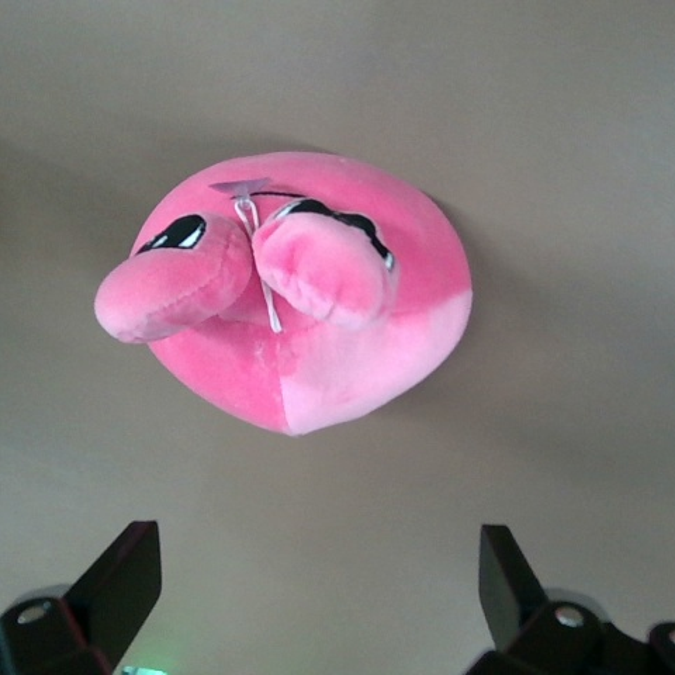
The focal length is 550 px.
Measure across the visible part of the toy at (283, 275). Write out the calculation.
Actual span ≈ 15.9 cm
Edge pixels: (167, 195), (428, 375)
Apparent span = √((428 - 167)² + (375 - 195)²) = 317 px
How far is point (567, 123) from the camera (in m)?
0.31
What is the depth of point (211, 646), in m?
0.54
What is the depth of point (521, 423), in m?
0.39
